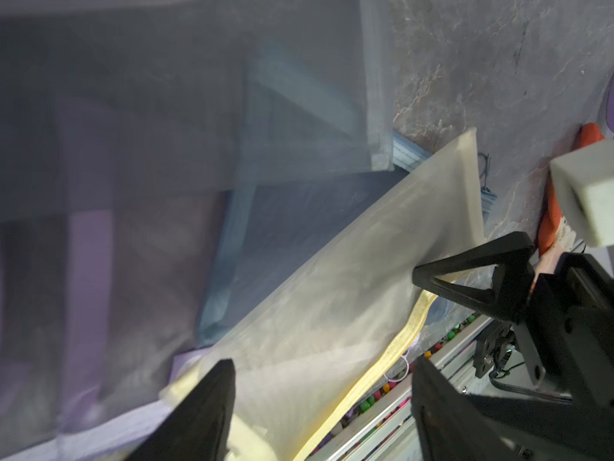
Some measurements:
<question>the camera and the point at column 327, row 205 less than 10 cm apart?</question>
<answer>nope</answer>
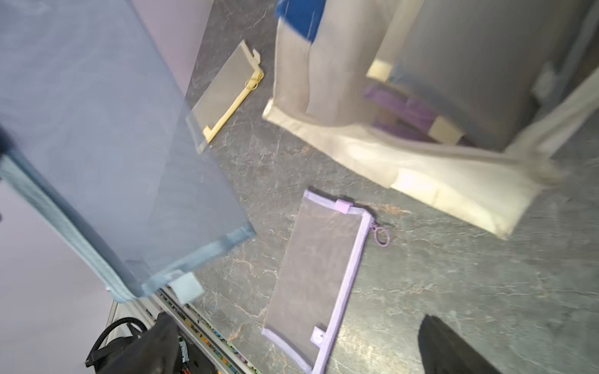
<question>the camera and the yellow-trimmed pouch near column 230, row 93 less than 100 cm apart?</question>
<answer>yep</answer>
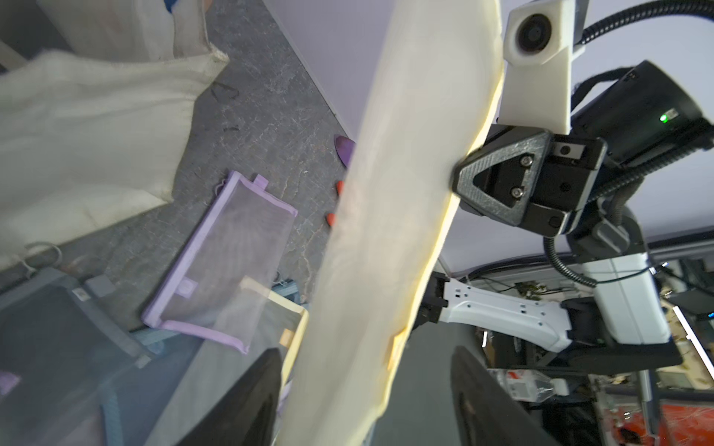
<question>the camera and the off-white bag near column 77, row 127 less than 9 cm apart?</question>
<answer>nope</answer>
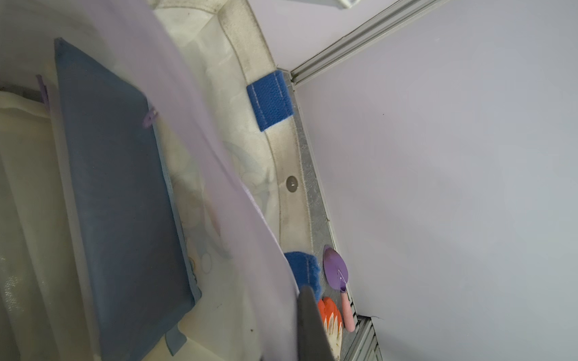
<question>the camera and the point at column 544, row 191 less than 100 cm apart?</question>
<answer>yep</answer>
